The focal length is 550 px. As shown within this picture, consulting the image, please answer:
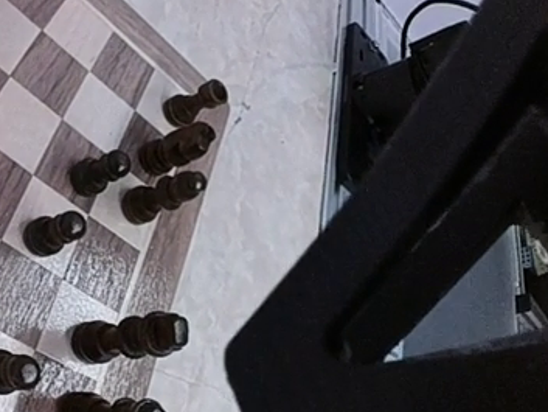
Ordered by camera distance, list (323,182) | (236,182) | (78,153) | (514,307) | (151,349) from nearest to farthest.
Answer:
(151,349) → (78,153) → (236,182) → (323,182) → (514,307)

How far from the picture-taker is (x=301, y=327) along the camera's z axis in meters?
0.071

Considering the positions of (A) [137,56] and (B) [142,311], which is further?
(A) [137,56]

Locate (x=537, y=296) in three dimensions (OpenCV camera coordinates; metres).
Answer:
(0.451, 0.153, 0.857)

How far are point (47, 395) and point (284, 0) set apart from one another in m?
0.381

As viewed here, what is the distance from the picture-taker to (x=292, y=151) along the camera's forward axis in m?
0.402

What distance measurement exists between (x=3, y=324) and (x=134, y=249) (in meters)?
0.071

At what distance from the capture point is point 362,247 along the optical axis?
0.068m

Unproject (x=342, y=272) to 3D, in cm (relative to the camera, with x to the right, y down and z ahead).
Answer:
(0.9, 0.8, 6.9)

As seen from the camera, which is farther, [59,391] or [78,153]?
[78,153]

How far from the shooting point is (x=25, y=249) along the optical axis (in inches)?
7.55

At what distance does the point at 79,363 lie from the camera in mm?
198

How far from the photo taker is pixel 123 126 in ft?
0.807

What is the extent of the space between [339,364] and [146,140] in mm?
206

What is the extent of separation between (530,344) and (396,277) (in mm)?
20

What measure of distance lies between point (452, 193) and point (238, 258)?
261 millimetres

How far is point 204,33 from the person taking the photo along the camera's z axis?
1.160ft

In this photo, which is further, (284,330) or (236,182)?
(236,182)

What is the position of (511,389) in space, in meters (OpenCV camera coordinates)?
(0.030, 0.023, 0.062)

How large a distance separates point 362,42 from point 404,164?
19.96 inches

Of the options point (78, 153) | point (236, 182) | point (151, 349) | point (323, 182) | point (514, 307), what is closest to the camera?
point (151, 349)

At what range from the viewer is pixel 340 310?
2.73 inches

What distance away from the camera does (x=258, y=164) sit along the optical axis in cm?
36.5
